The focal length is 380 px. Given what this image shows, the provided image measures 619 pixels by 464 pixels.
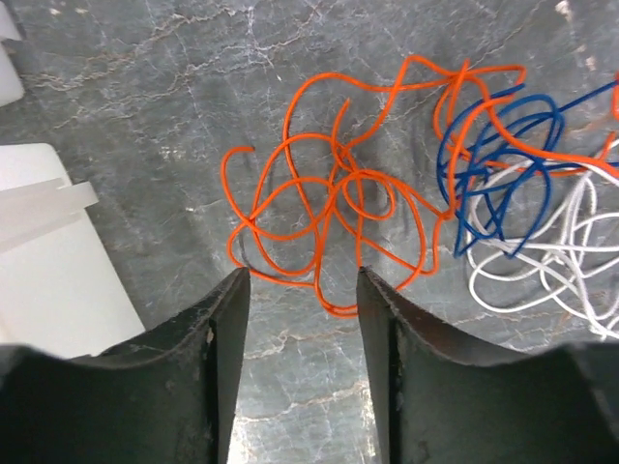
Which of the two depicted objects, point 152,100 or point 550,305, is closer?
point 152,100

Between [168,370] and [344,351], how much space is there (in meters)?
0.141

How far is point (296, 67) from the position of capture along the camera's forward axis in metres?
0.154

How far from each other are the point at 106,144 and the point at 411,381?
156mm

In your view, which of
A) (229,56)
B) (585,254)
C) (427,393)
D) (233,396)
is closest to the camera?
(427,393)

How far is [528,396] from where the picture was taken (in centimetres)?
4.1

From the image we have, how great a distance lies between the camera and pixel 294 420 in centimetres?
20.4

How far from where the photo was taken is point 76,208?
16.3cm

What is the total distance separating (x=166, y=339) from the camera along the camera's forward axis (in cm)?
8.2

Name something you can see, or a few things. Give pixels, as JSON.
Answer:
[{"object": "orange cable", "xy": [338, 193]}, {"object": "white cable", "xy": [551, 251]}, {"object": "blue cable", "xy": [503, 145]}]

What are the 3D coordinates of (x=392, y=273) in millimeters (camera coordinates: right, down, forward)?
(40, 19, 179)

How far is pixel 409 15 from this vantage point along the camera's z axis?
0.149m

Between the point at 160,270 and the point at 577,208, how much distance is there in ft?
0.642

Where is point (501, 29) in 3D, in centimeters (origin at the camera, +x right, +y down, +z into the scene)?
(7.7, -8.1, 14.9)

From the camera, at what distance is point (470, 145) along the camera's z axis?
163 millimetres

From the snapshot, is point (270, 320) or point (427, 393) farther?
point (270, 320)

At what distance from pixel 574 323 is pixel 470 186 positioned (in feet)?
0.301

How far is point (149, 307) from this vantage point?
0.186 m
